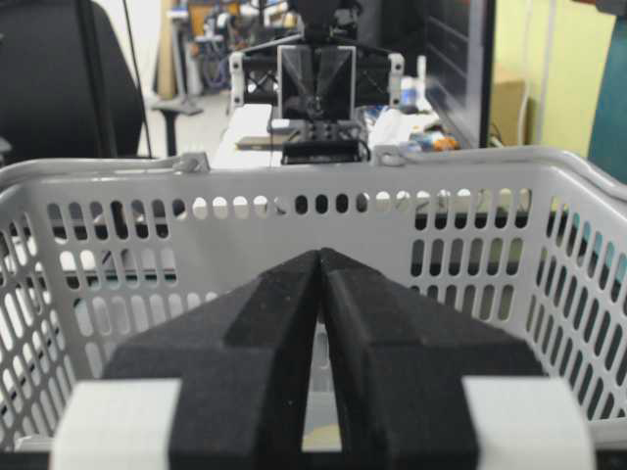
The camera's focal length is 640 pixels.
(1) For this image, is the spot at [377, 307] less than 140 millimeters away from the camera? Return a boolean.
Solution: true
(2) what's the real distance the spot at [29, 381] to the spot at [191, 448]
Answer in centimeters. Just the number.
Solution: 37
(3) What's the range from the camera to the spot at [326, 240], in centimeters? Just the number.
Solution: 44
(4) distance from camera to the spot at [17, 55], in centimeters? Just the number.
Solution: 124
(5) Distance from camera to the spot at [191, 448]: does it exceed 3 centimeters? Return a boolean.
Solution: true
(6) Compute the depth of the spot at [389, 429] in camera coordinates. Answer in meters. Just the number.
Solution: 0.07
